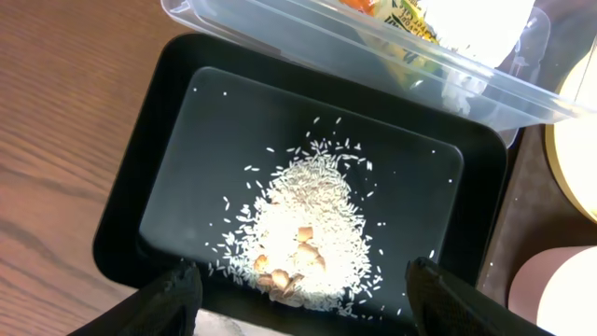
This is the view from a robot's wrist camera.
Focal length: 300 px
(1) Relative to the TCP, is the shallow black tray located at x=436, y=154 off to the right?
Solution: yes
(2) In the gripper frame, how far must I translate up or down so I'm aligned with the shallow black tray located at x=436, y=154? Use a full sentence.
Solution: The up/down move of the end effector in its own frame that lines it up with the shallow black tray located at x=436, y=154 is 3.3 centimetres down.
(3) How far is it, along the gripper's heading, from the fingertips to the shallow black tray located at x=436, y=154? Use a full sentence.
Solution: The along-axis distance from the fingertips to the shallow black tray located at x=436, y=154 works out to 17.1 centimetres.
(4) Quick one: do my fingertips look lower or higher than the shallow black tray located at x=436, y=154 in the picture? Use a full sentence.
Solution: The fingertips are lower in the picture.
